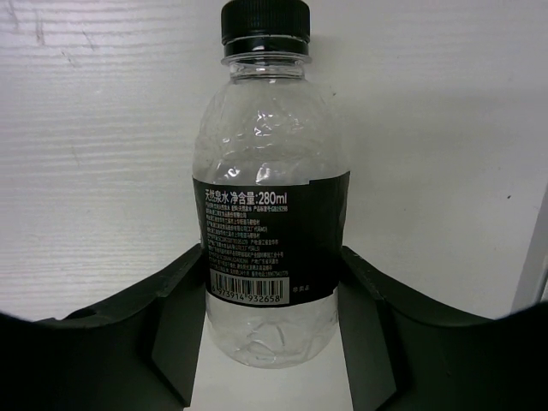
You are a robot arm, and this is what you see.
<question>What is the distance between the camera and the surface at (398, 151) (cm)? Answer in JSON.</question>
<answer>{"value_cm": 18.0}</answer>
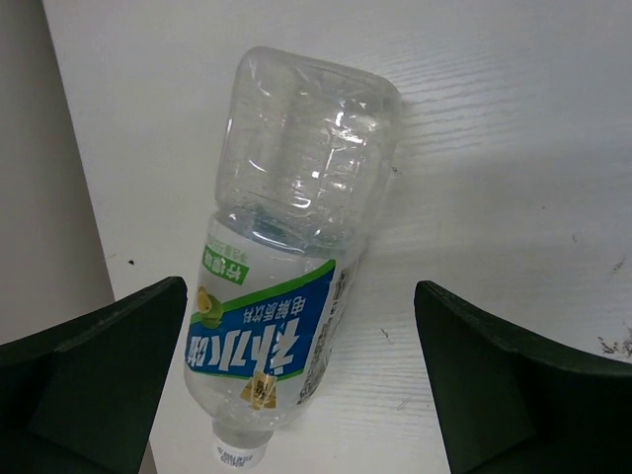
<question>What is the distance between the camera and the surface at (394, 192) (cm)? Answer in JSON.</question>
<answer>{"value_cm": 19.3}</answer>
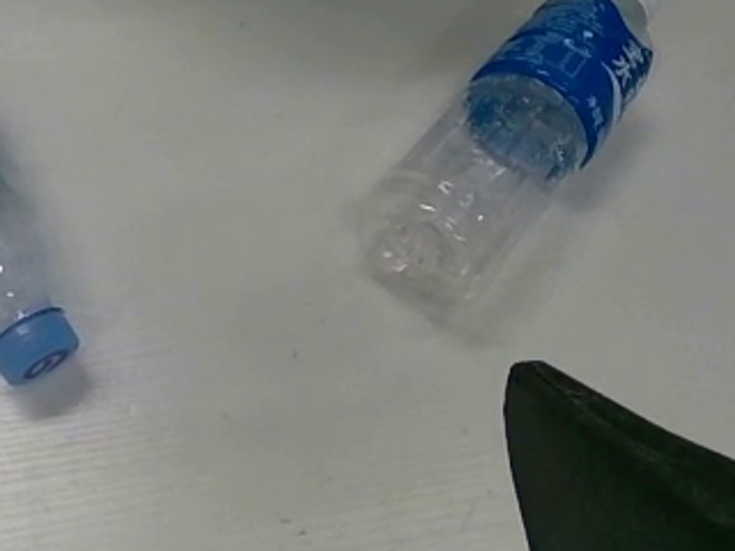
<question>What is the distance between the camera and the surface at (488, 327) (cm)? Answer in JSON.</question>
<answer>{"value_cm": 40.6}</answer>
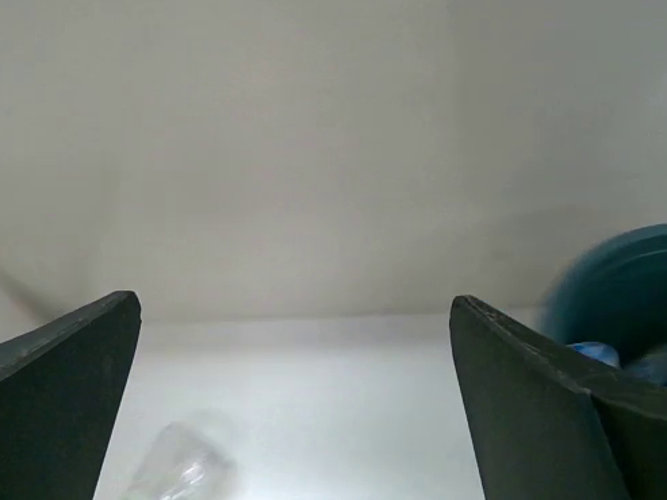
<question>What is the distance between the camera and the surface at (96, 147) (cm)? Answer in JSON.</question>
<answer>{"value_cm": 41.2}</answer>
